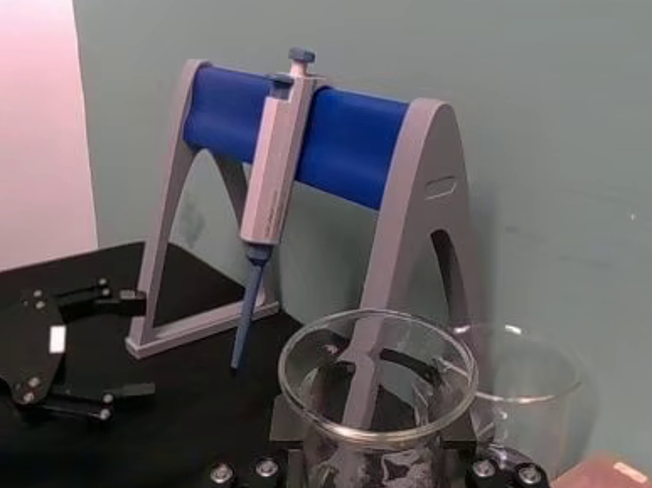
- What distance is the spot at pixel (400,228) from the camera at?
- 39.0 cm
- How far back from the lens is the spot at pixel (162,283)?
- 78.3 cm
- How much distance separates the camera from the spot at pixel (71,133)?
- 106.3 cm
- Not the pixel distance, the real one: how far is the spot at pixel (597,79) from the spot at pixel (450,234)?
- 12.9 cm
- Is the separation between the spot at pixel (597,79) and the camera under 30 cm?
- no
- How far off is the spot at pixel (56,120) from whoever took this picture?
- 104.2 cm
